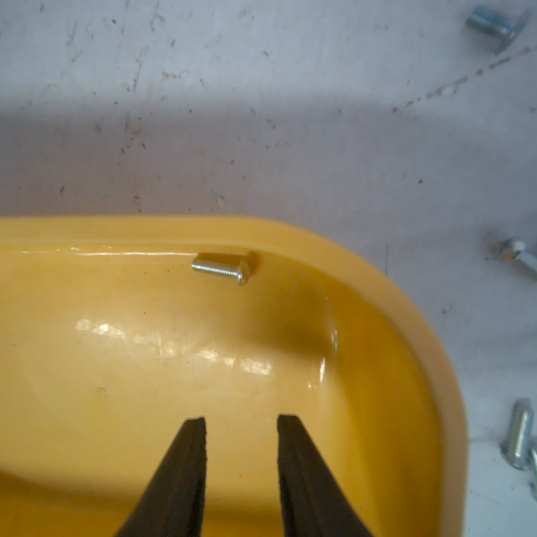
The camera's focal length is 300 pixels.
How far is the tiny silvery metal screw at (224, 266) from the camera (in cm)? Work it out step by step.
Real size ≈ 2.3 cm
Edges: (196, 257), (249, 275)
Apparent size = sqrt((249 - 196)^2 + (275 - 257)^2) = 56 px
Depth = focal length * real size / apparent size = 300 * 2.3 / 56 = 12.3 cm
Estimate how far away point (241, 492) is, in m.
0.149
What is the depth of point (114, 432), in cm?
15.1
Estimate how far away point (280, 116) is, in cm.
11.6
